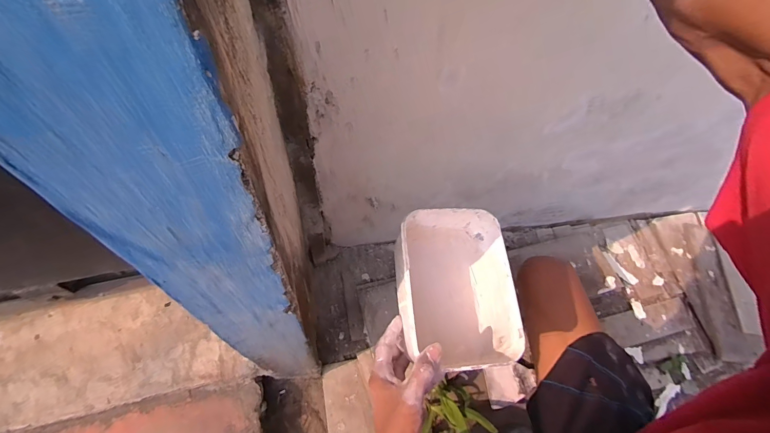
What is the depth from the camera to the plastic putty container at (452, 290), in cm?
47.0
